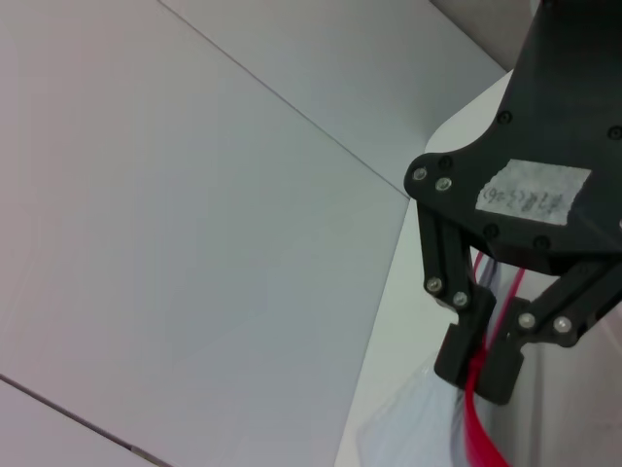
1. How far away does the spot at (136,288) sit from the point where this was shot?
Maybe 480 millimetres.
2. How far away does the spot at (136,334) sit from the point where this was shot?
Maybe 463 millimetres.
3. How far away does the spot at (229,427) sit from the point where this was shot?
Maybe 474 millimetres.
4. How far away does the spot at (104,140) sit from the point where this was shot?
Maybe 525 millimetres.
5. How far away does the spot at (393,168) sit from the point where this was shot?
Maybe 766 millimetres.
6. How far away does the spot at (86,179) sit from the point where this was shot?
Maybe 499 millimetres.
